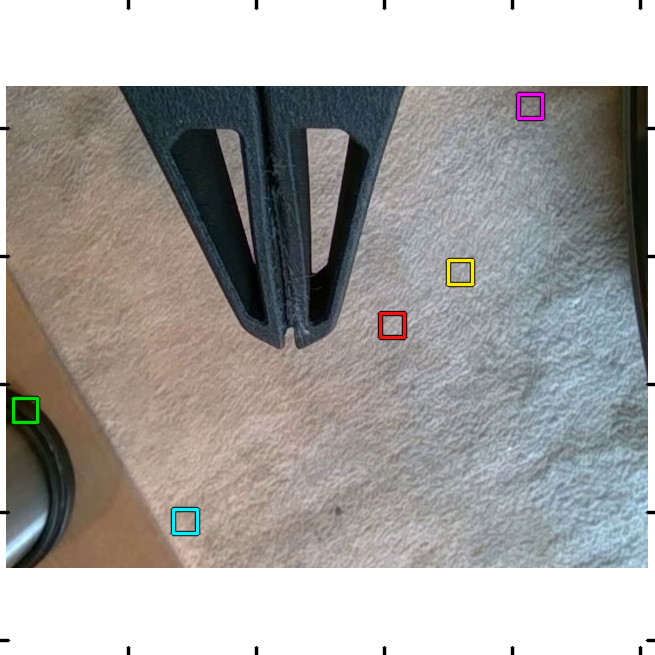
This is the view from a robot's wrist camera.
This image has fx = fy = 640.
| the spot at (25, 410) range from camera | 706 mm. |
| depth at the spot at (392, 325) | 678 mm. |
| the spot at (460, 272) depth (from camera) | 664 mm. |
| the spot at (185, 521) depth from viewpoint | 727 mm. |
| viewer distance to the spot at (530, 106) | 631 mm. |
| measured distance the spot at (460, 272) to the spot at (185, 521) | 406 mm. |
